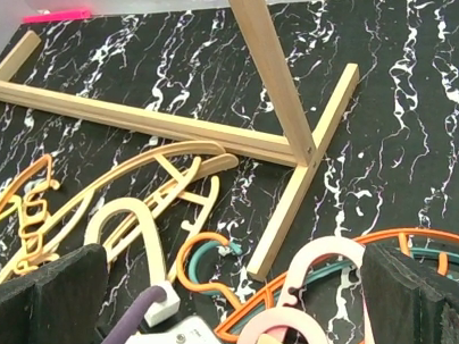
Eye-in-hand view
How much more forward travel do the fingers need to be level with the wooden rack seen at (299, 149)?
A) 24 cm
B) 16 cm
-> A
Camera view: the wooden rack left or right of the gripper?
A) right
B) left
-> A
